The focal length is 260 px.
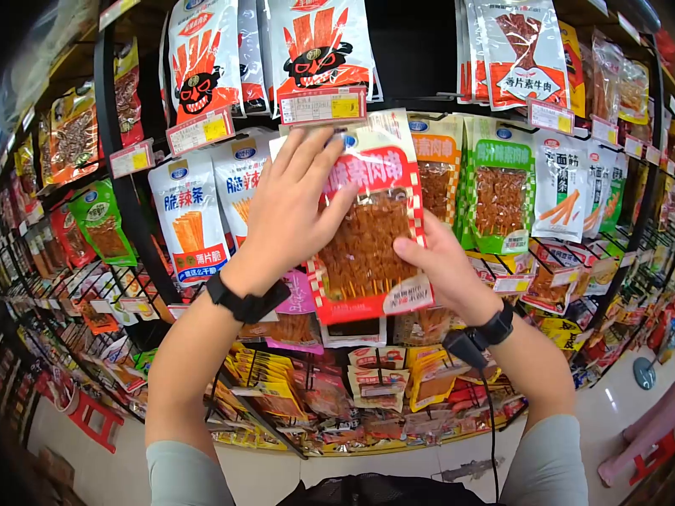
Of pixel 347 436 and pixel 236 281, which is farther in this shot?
pixel 347 436

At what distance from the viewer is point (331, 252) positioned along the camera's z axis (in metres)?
0.317

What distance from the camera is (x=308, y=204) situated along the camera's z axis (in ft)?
0.805

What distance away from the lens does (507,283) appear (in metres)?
0.382

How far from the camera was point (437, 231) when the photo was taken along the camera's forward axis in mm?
297

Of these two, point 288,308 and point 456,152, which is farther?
point 288,308

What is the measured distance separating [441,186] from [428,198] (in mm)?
36

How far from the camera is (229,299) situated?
0.248 m

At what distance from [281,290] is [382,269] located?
12.7 cm

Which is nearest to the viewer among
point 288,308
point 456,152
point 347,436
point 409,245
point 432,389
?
point 409,245

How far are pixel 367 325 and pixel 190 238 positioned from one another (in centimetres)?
47.6

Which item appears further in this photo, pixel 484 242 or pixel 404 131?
pixel 484 242

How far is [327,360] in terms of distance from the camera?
2.667 feet

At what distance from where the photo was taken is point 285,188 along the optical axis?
24.6 cm

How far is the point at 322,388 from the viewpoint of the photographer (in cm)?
68.3

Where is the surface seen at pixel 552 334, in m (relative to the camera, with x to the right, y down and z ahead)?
(0.710, 0.274, 0.610)

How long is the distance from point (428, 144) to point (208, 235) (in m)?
0.438

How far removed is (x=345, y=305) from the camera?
35.3 centimetres

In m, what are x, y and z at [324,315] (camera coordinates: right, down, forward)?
(-0.018, 0.089, 0.361)

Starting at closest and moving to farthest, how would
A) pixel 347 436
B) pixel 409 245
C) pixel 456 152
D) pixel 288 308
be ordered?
pixel 409 245 < pixel 456 152 < pixel 288 308 < pixel 347 436

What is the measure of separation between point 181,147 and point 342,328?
562mm

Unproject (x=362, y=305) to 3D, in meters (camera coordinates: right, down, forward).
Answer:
(0.034, 0.072, 0.351)

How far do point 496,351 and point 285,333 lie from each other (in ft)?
1.643
